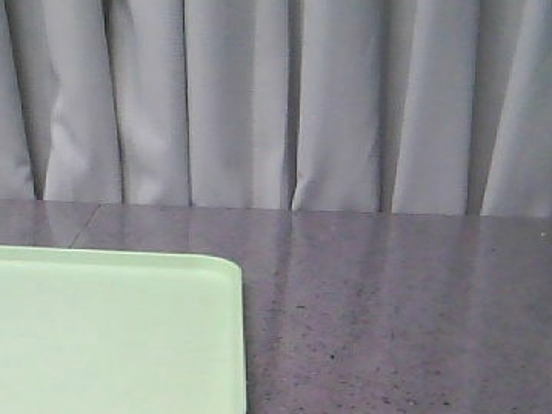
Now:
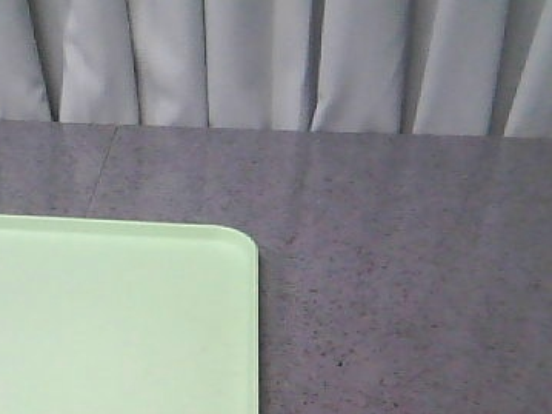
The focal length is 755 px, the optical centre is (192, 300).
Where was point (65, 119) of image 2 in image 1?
[49, 197]
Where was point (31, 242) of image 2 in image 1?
[6, 269]
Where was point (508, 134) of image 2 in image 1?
[485, 213]
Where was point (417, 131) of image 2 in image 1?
[396, 210]
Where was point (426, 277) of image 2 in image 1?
[418, 301]
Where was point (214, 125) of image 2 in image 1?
[196, 202]
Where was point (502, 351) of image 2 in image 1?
[505, 350]
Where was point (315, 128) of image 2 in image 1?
[296, 205]
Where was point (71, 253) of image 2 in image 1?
[47, 277]
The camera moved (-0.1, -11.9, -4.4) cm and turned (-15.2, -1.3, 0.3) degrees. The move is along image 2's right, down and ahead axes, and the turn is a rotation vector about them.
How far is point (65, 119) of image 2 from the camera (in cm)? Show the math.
In image 1: (49, 197)
Lens distortion: small
With the camera's turn undone = (49, 197) rotated by (15.2, 1.3, -0.3) degrees = (56, -18)
Parallax in y = -18 - 119 = -137 px
Pixels from centre = -18 - 300 = -318 px
Depth = (focal length * move down - pixels from centre * move ahead) / parallax = (755 * (-11.9) - (-318) * (-4.4)) / (-137) = (-8984.5 - 1399.2) / (-137) = -10383.7 / (-137) = 75.8 cm
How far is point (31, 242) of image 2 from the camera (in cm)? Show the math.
In image 1: (6, 269)
Lens distortion: small
With the camera's turn undone = (6, 269) rotated by (15.2, 1.3, -0.3) degrees = (15, 63)
Parallax in y = 63 - 242 = -179 px
Pixels from centre = 63 - 300 = -237 px
Depth = (focal length * move down - pixels from centre * move ahead) / parallax = (755 * (-11.9) - (-237) * (-4.4)) / (-179) = (-8984.5 - 1042.8) / (-179) = -10027.3 / (-179) = 56.0 cm
